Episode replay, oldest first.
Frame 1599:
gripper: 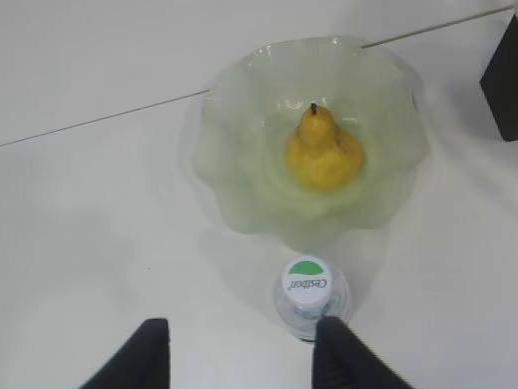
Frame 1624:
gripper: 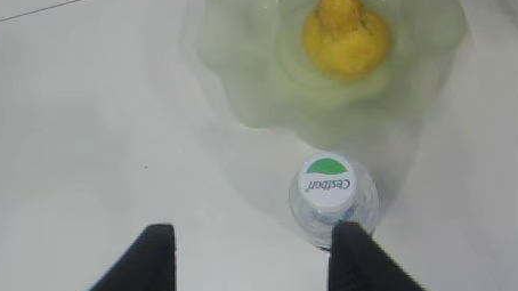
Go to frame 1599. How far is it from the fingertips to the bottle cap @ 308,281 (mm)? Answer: Approx. 187 millimeters.
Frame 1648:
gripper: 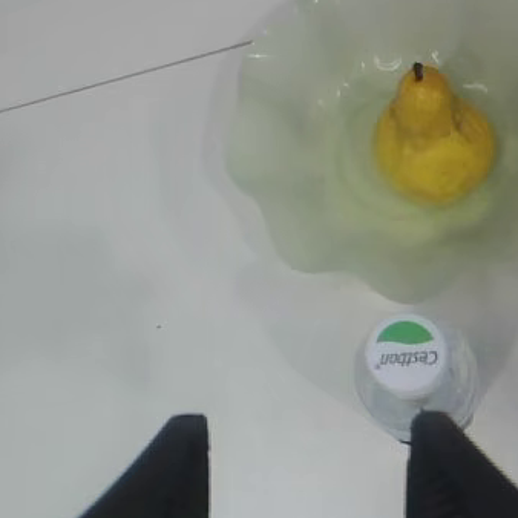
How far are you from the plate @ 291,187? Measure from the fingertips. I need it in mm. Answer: Approx. 366 millimeters.
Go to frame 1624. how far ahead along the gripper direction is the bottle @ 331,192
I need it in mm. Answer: Approx. 165 millimeters.
